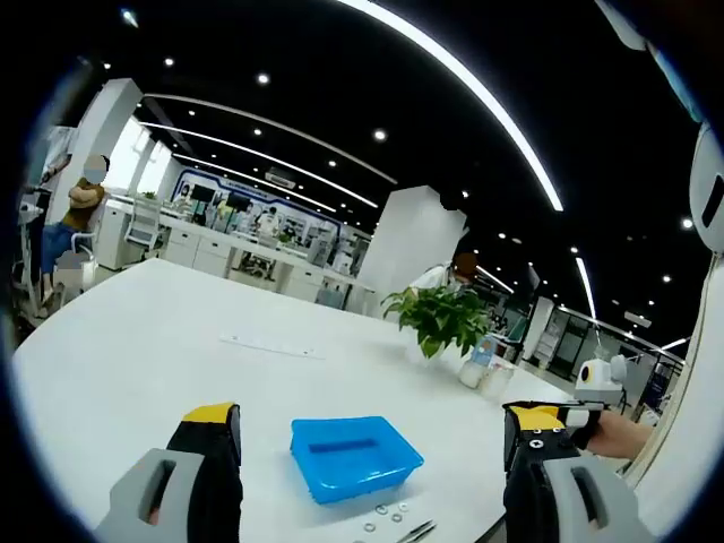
<question>How far apart, point to point, are the spot at pixel (265, 479) and the container at (352, 455)?</question>
<answer>About 0.5ft</answer>
<question>How far apart, point to point, are the spot at pixel (276, 359) and the spot at pixel (261, 143)?</question>
<answer>About 14.9ft</answer>
<question>How far apart, point to point, are the spot at pixel (430, 244) and the spot at pixel (287, 132)?</question>
<answer>About 9.6ft</answer>
